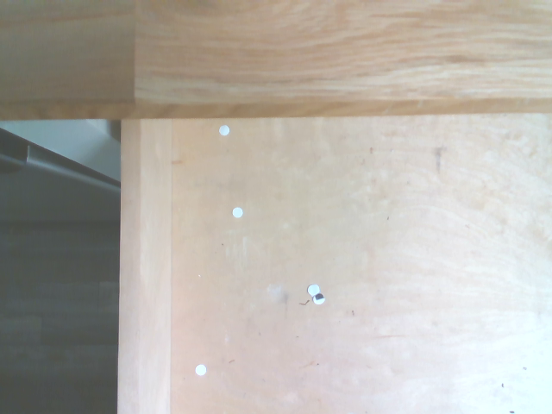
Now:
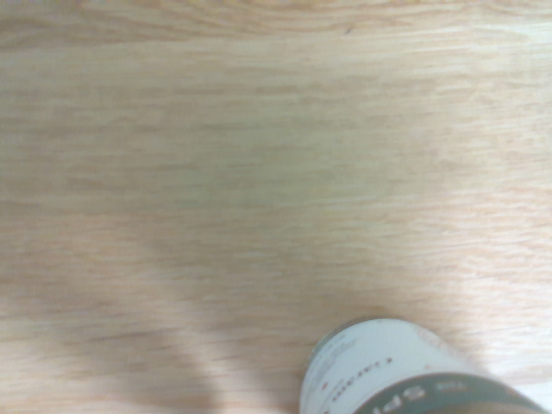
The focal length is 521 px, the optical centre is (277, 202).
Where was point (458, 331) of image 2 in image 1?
out of view
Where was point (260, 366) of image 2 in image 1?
out of view
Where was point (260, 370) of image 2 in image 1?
out of view
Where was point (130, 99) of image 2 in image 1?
out of view
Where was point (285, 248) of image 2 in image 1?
out of view
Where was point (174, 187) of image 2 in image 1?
out of view
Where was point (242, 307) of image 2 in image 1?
out of view
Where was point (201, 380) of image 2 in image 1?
out of view
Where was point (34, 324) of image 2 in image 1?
out of view
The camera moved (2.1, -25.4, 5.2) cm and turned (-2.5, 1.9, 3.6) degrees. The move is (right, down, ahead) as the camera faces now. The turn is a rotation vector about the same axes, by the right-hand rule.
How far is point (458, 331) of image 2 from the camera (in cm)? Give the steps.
Same point in image 1: out of view, so can't triangulate
Depth ≈ 15.4 cm
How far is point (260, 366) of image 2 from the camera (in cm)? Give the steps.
Same point in image 1: out of view, so can't triangulate
Depth ≈ 15.2 cm
